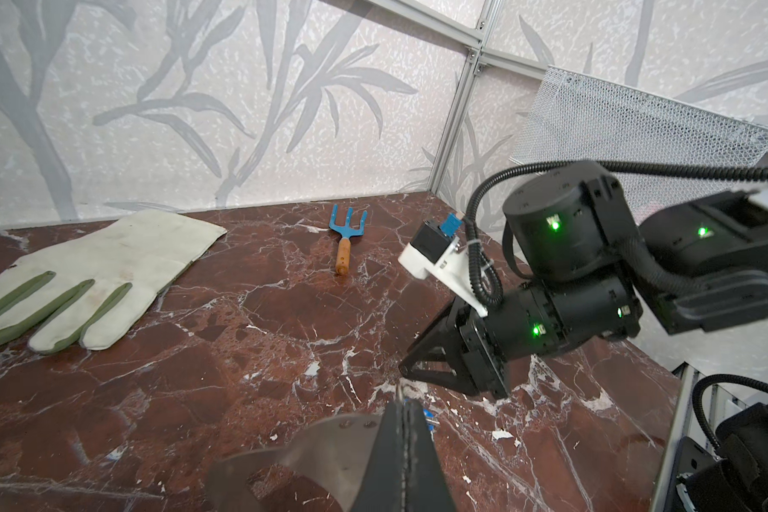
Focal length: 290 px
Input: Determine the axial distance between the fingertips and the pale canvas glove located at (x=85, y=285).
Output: That'd be 22.0 centimetres.
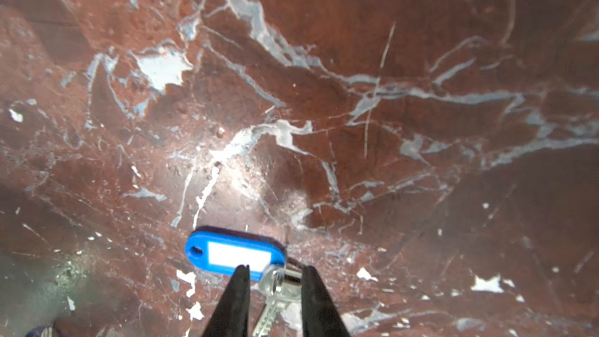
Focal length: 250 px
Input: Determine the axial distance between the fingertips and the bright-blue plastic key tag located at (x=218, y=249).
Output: That'd be 2.0 centimetres.
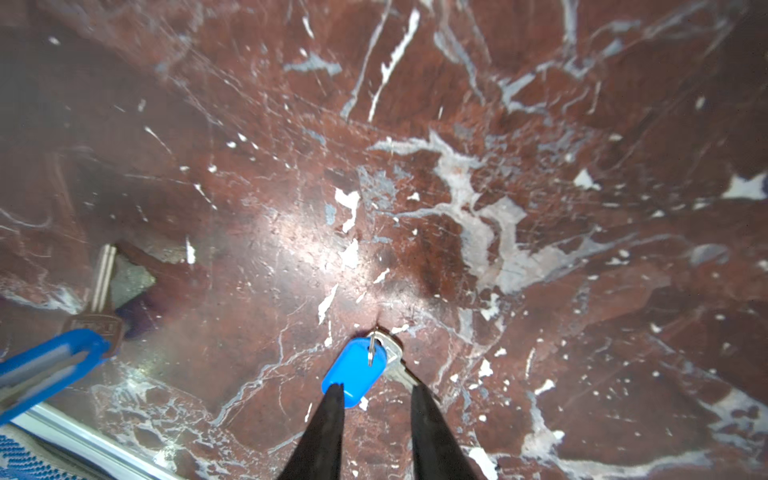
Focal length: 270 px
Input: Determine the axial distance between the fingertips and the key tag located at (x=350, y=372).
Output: That'd be 3.1 centimetres.
